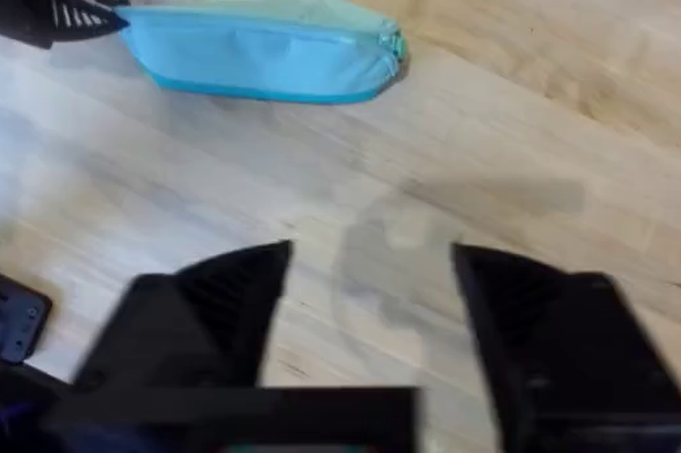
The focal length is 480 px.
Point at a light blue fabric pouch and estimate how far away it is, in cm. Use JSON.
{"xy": [307, 49], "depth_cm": 37.6}
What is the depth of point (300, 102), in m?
0.453
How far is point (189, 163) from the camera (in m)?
0.461
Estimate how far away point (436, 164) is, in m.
0.449
